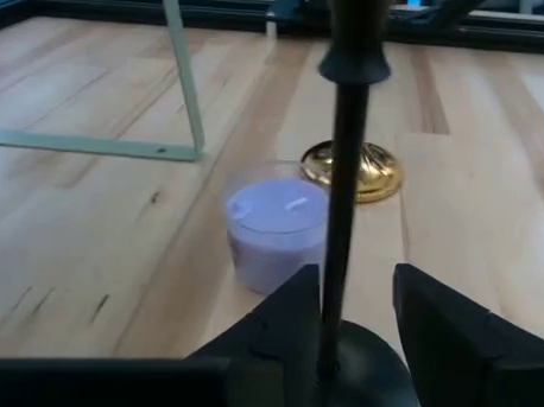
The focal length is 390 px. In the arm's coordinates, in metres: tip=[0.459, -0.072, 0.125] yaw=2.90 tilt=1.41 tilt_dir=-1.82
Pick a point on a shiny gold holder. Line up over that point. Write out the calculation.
Shiny gold holder: pixel (381, 172)
Where the gripper would land: (345, 395)
Error right in the picture ~ 0.028 m
Error up in the picture ~ 0.149 m
Picture right, in the arm's axes = (cos(yaw), sin(yaw)) = (cos(2.90), sin(2.90)) = (-0.971, 0.239)
Picture up, in the arm's axes = (-sin(yaw), cos(yaw)) = (-0.239, -0.971)
Move = error right * picture right + error up * picture up = 0.028 * (-0.971, 0.239) + 0.149 * (-0.239, -0.971) = (-0.063, -0.138) m
Target = tip + move = (0.459, -0.072) + (-0.063, -0.138) = (0.396, -0.210) m
Distance to move = sqrt((-0.063)**2 + (-0.138)**2) = 0.152 m
Already lined up (within 0.02 m)? 0.152 >= 0.02, so no
